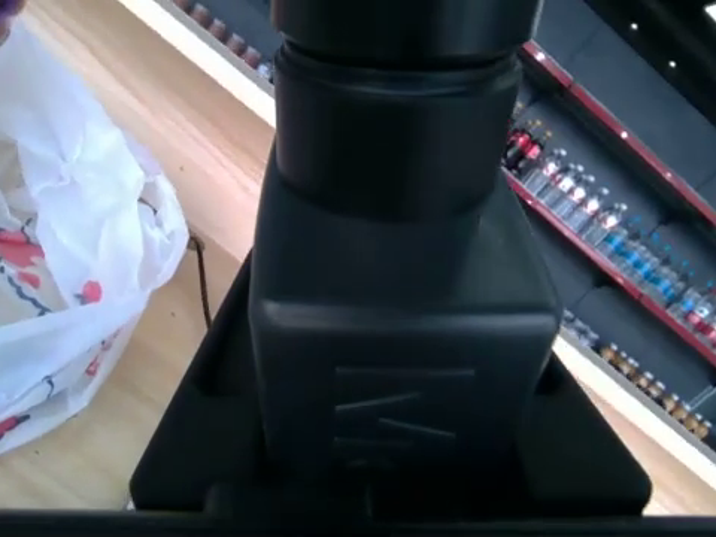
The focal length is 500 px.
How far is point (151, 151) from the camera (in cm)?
55.3
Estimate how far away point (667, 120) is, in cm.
208.6
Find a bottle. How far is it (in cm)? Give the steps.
Pixel: (539, 176)
Edges: (526, 189), (564, 151)
Size in pixels = sqrt((564 - 526)^2 + (189 - 151)^2) = 54 px
Physical size ≈ 23.3 cm
Distance = focal length * physical size / size in pixels = 500 * 23.3 / 54 = 215.7 cm
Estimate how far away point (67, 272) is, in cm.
35.3
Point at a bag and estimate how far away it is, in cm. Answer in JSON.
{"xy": [2, 288], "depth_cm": 31.4}
